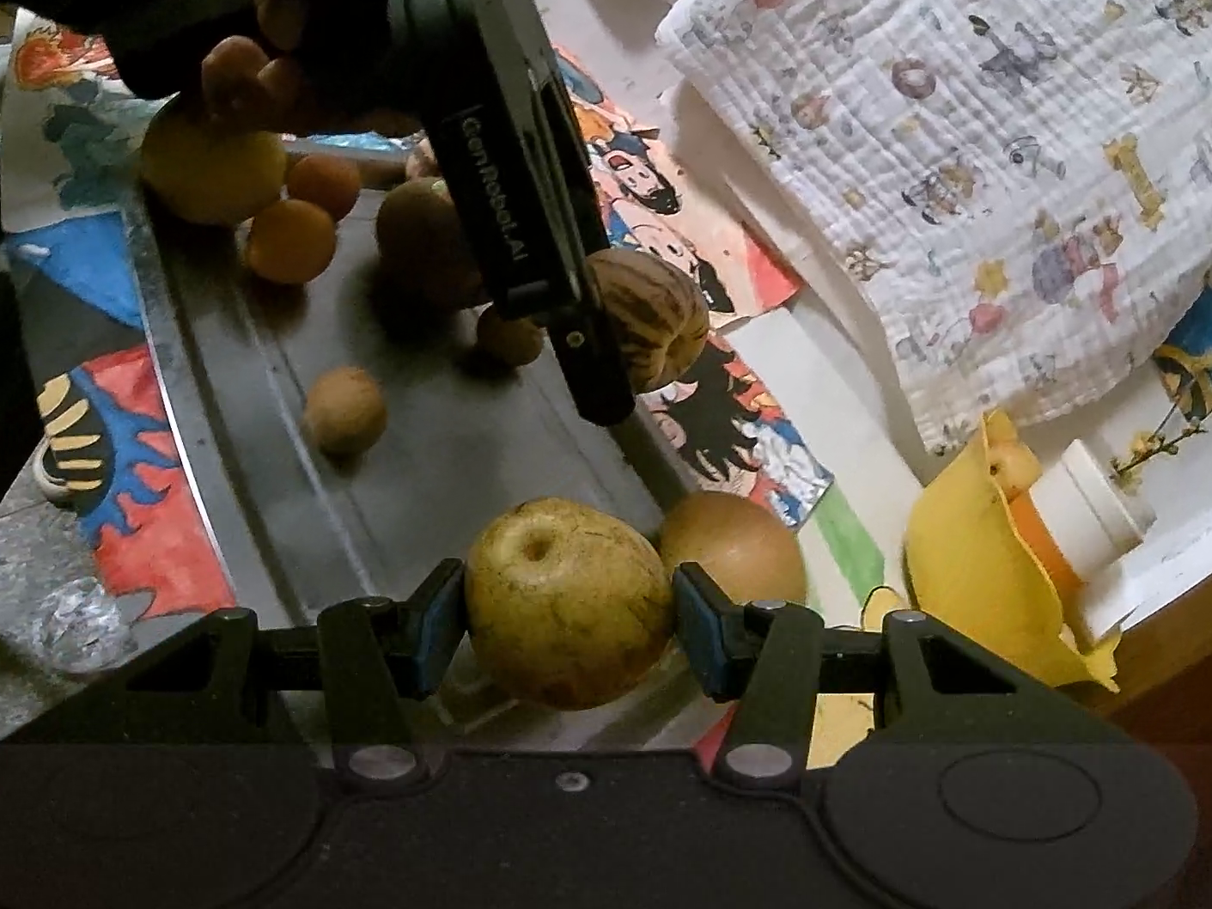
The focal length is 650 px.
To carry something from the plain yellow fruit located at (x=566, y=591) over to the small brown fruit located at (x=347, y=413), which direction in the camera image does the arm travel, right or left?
left
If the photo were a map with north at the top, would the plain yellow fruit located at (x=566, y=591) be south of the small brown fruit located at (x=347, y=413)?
yes
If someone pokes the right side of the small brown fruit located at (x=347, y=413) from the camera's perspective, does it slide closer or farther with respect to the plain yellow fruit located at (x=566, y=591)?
farther
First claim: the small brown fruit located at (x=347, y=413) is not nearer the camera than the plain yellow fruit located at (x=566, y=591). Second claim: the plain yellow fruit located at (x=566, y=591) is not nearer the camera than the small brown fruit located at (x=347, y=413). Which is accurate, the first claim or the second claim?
the first claim
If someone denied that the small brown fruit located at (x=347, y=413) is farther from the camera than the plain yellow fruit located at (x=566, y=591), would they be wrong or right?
wrong
